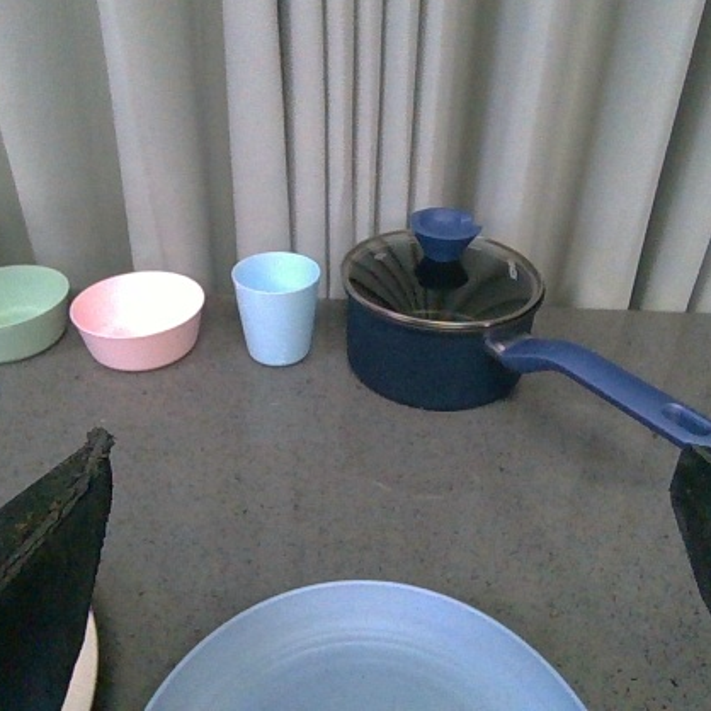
Gripper shoves the long blue handle sideways, camera view: which way does it go, right or left? Answer: right
If the long blue handle were shoved to the left across the picture, would it head toward the middle or the edge? Answer: the middle
